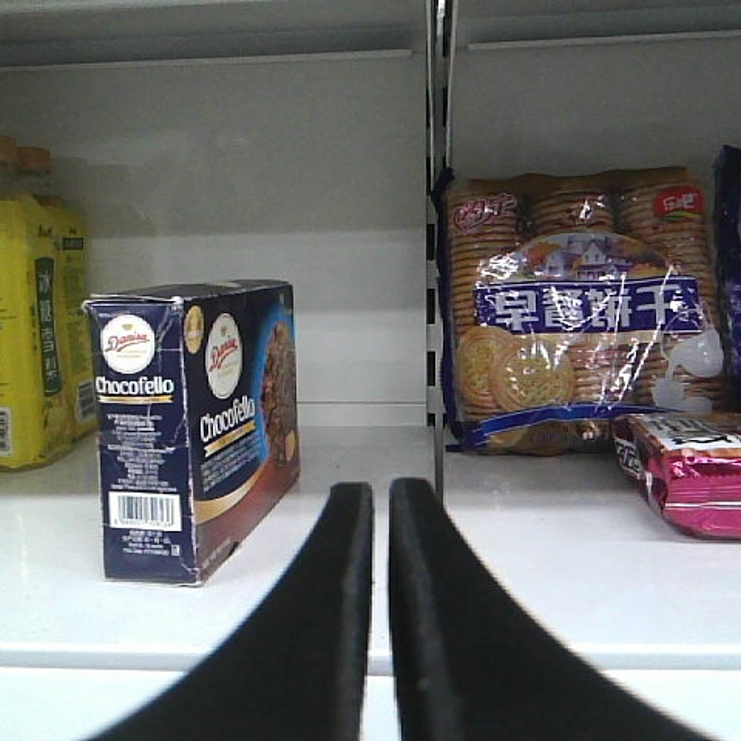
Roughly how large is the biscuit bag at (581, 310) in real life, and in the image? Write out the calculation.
True span ≈ 17.7 cm
Opposite edges: (575, 178), (588, 450)
Apparent span = √((588 - 575)² + (450 - 178)²) = 272 px
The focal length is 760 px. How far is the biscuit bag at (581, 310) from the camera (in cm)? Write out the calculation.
Depth = focal length · true span / apparent span = 760 · 17.7 / 272 = 49.5 cm
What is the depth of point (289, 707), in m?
0.062
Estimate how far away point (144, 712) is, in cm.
6.2
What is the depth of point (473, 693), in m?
0.064
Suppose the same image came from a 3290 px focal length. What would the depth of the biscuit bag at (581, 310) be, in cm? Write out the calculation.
Depth = focal length · true span / apparent span = 3290 · 17.7 / 272 = 214.1 cm
